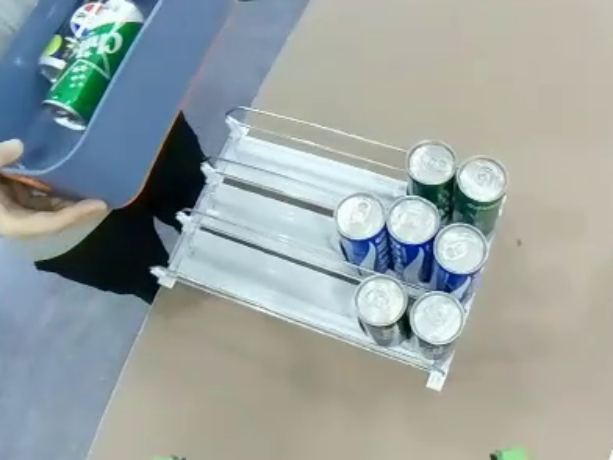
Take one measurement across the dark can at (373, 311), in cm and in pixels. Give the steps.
True span ≈ 4.8 cm
Endpoints: (355, 311), (405, 311)
Span in the image = 405 − 355 = 50 px
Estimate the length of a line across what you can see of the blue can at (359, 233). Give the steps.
True span ≈ 4.6 cm
Endpoints: (340, 236), (386, 231)
Span in the image = √((386 − 340)² + (236 − 231)²) = 46 px
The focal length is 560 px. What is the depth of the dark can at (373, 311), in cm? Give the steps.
Depth = focal length × true span / span in the image = 560 × 4.8 / 50 = 53.8 cm
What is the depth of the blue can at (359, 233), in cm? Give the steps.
Depth = focal length × true span / span in the image = 560 × 4.6 / 46 = 56.0 cm
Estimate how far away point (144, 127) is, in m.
0.456
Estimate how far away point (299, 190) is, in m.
0.717
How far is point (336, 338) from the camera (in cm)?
66.2
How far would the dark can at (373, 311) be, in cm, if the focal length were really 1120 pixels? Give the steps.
Depth = focal length × true span / span in the image = 1120 × 4.8 / 50 = 107.5 cm
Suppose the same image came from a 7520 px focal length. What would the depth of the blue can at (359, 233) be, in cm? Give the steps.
Depth = focal length × true span / span in the image = 7520 × 4.6 / 46 = 752.0 cm
